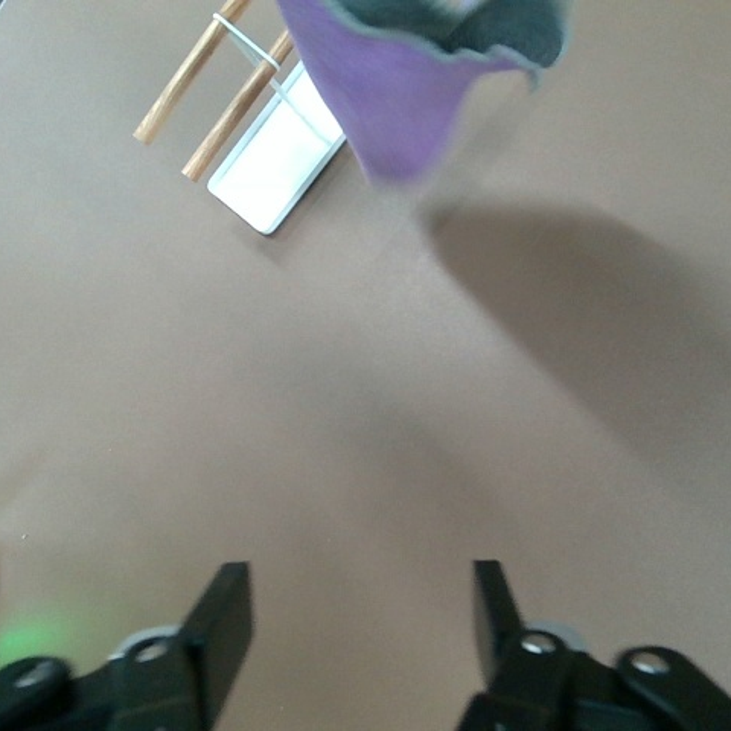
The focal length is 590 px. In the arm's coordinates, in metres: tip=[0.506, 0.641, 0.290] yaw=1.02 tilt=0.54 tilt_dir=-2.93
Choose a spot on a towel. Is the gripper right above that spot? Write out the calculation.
Towel: pixel (398, 84)
Spot straight below the gripper: (536, 546)
Gap right in the image ≈ -0.022 m
Gap up in the image ≈ 0.241 m
Image right, in the arm's axes = (cos(yaw), sin(yaw)) = (cos(1.02), sin(1.02)) = (0.523, 0.852)
Image up, in the arm's axes = (-sin(yaw), cos(yaw)) = (-0.852, 0.523)
Move = gap right · image right + gap up · image up = -0.022 · (0.523, 0.852) + 0.241 · (-0.852, 0.523) = (-0.217, 0.107) m
Target = tip + move = (0.506, 0.641) + (-0.217, 0.107) = (0.289, 0.748) m
Length of the move = √((-0.217)² + 0.107²) = 0.242 m
Lined up (within 0.02 m)? 0.242 ≥ 0.02, so no
